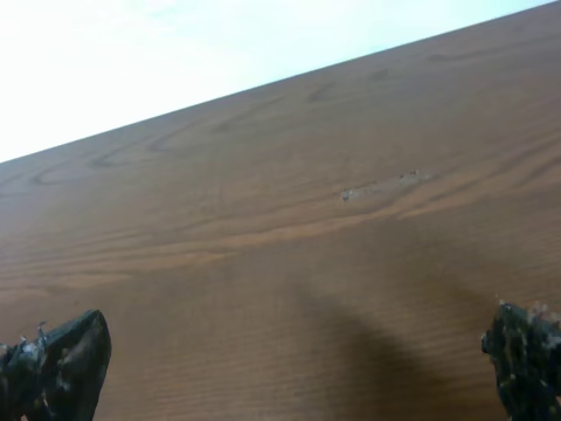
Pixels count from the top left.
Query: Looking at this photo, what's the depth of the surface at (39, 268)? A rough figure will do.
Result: ~416 millimetres
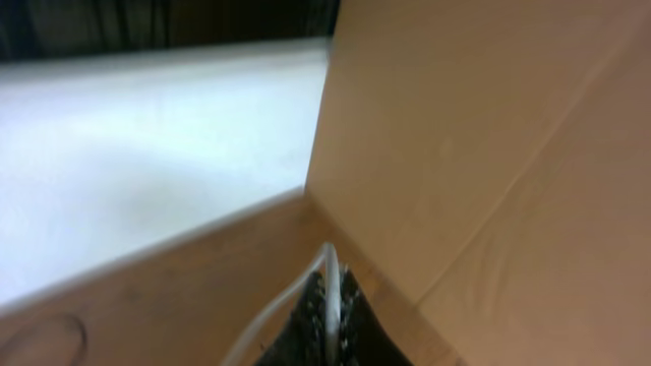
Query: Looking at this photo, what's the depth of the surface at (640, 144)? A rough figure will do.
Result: ~360 millimetres
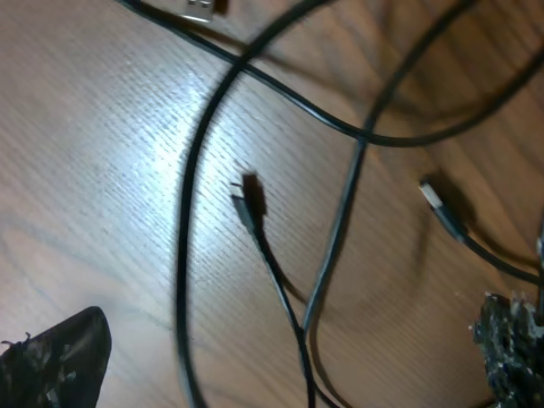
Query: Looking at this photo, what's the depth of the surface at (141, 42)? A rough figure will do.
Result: ~186 millimetres
